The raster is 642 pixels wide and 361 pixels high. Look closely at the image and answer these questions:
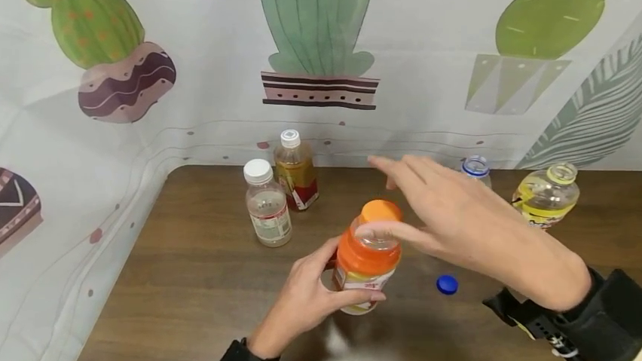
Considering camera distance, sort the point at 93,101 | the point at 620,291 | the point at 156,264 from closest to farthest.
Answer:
the point at 620,291
the point at 93,101
the point at 156,264

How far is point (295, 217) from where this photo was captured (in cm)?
68.5

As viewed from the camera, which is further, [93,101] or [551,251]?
[93,101]

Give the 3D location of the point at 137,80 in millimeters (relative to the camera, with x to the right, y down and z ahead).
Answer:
(-283, -171, 538)

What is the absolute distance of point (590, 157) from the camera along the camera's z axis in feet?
2.297

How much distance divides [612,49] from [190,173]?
2.445ft

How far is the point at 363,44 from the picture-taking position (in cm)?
51.1

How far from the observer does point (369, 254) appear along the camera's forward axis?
38.0cm

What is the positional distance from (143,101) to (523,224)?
56.6 cm

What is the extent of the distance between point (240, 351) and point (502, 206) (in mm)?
302

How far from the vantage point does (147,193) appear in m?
0.682

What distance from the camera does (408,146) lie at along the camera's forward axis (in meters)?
0.702

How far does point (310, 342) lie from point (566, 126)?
576mm

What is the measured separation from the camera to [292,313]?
403 mm

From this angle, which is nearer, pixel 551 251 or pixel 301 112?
pixel 551 251

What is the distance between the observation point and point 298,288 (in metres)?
0.412

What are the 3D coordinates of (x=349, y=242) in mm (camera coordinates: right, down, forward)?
(30, 71, 385)

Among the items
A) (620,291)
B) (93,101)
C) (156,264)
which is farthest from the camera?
(156,264)

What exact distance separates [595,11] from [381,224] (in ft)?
1.364

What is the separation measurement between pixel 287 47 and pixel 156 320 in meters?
0.499

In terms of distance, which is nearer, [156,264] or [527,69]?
[527,69]

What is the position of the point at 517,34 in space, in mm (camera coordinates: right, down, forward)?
(264, -218, 484)

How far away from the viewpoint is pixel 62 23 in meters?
0.424
